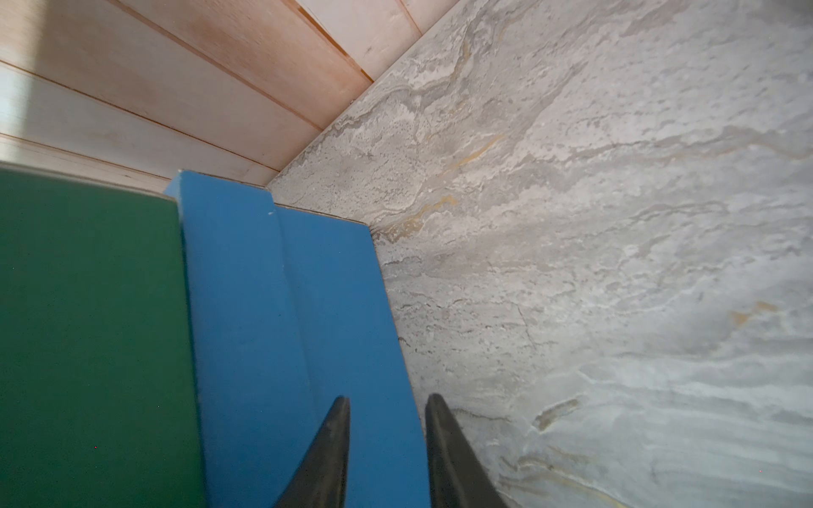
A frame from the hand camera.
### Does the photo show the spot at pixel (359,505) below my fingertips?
Yes.

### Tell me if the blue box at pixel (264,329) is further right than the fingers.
No

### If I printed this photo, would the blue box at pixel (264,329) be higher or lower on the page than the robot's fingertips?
The blue box at pixel (264,329) is higher in the photo.

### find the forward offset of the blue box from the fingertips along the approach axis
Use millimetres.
Looks like 25 mm.

